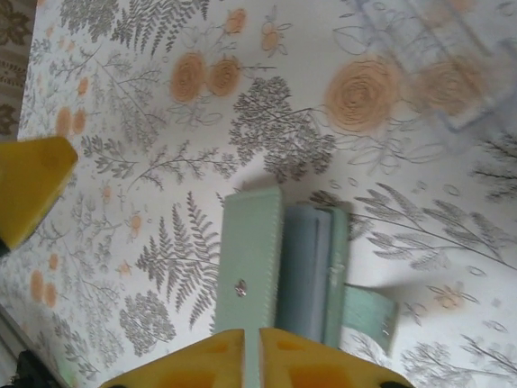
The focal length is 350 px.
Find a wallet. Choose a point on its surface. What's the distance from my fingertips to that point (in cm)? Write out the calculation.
Where the fingertips would meet: at (252, 344), depth ≈ 9.3 cm
Wallet: at (285, 274), depth ≈ 19.8 cm
Forward = object depth − fingertip depth = 19.8 − 9.3 = 10.5 cm
Right of the fingertips ≈ 2.0 cm
Down from the fingertips ≈ 0.0 cm
Distance = √(forward² + right² + down²) = √(10.5² + 2.0² + 0.0²) = 10.7 cm
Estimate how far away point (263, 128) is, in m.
0.228
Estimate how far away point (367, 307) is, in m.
0.177
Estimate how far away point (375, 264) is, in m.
0.179
